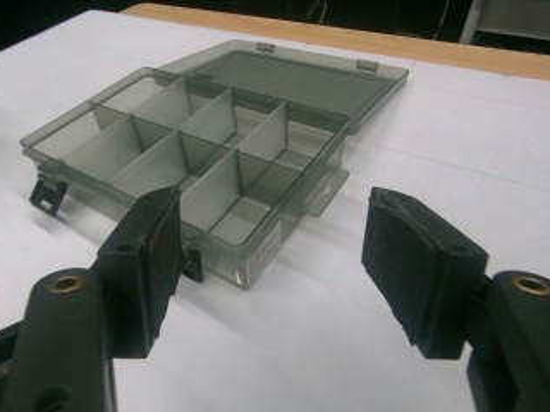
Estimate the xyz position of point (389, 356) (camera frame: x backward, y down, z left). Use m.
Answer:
(-0.182, 0.072, -0.054)

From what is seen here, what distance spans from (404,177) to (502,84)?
0.16m

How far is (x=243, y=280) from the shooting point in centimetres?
20.1

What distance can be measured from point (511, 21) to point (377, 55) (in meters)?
1.28

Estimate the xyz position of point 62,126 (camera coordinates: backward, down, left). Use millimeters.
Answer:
(-272, -61, 162)

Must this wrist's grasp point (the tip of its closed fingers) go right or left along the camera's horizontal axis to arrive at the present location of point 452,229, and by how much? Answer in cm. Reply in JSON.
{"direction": "right", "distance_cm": 3.8}

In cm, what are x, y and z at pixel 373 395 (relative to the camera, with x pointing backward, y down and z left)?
(-17.0, 8.5, -4.3)

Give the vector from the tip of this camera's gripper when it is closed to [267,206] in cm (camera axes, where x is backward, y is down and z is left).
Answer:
(-13.8, -0.6, 0.5)

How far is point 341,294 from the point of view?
20.5 cm

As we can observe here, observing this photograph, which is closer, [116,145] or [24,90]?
[116,145]

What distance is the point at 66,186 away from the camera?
0.789 ft

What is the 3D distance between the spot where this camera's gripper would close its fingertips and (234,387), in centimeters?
10.0

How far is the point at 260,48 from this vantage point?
0.43 m

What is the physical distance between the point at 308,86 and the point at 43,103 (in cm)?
27.6

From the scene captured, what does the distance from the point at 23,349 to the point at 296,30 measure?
52.3 centimetres

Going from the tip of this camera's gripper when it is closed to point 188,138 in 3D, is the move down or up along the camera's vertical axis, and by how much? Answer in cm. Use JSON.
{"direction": "up", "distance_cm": 5.2}

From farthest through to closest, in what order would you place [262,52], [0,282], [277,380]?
[262,52] → [0,282] → [277,380]

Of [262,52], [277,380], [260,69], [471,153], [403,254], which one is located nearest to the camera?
[403,254]

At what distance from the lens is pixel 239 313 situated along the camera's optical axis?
199 mm

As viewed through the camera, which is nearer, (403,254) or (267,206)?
(403,254)

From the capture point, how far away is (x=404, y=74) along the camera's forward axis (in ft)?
1.15

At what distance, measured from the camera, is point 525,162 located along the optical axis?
0.903 feet

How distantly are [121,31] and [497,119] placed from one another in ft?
1.54

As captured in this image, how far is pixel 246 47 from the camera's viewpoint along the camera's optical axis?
434 millimetres

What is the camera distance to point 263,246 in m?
0.20

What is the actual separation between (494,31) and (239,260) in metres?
1.60

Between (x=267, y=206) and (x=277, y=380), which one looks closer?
(x=277, y=380)
